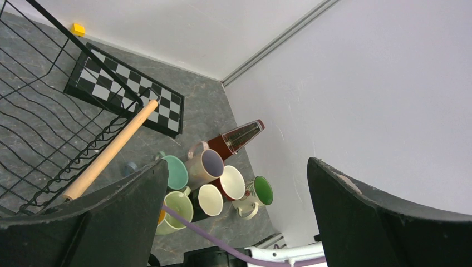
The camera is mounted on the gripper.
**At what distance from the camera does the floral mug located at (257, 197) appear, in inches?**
Close to 30.3 inches.

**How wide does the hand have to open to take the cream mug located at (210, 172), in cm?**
10.1 centimeters or so.

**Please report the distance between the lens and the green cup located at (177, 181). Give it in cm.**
About 65.7 centimeters.

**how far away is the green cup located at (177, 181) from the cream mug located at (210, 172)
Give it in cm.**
approx 9.6 centimeters

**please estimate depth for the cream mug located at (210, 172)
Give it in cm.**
Depth: 69.9 centimeters.

